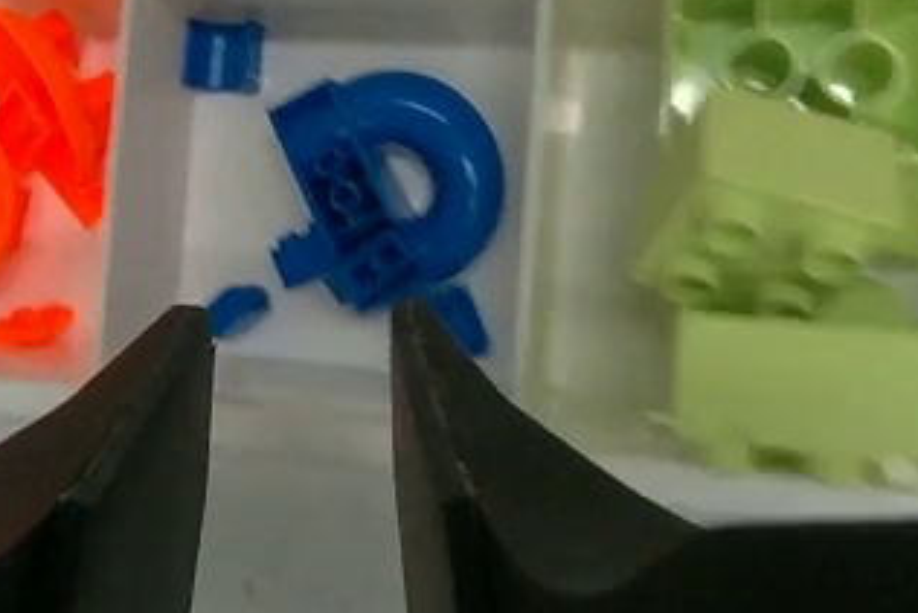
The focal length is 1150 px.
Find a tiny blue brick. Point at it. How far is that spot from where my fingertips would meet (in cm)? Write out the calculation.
Where the fingertips would meet: at (299, 328), depth: about 14.9 cm
Tiny blue brick: at (222, 62), depth: about 26.1 cm
Ahead = object depth - fingertip depth = 26.1 - 14.9 = 11.2 cm
Right of the fingertips: about -2.2 cm
Down from the fingertips: about -4.6 cm
Distance = sqrt(ahead^2 + right^2 + down^2) = sqrt(11.2^2 + (-2.2)^2 + (-4.6)^2) = 12.3 cm
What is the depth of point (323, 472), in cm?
26.0
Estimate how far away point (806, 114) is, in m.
0.179
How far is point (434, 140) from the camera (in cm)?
23.8
